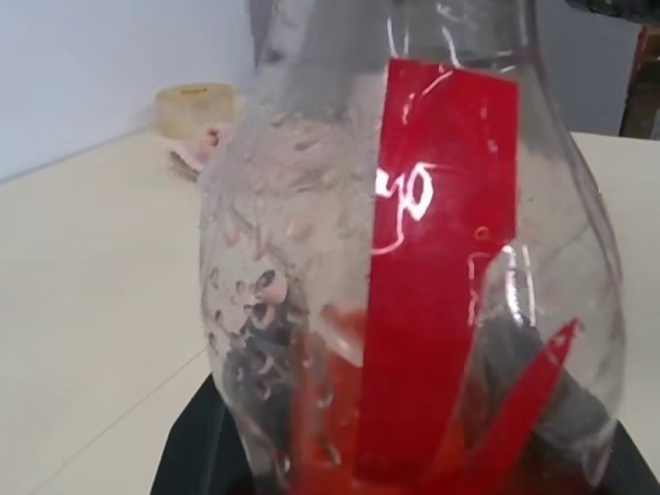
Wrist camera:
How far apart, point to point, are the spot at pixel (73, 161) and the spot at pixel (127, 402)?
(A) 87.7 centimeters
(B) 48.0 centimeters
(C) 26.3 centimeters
B
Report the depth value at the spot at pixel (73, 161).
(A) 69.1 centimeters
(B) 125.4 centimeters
A
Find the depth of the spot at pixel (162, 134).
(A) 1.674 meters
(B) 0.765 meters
B
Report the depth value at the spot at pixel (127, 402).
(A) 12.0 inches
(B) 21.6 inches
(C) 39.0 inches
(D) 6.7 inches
A
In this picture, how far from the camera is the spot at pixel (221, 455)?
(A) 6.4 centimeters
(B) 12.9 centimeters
A
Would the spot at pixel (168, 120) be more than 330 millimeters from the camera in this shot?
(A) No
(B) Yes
B
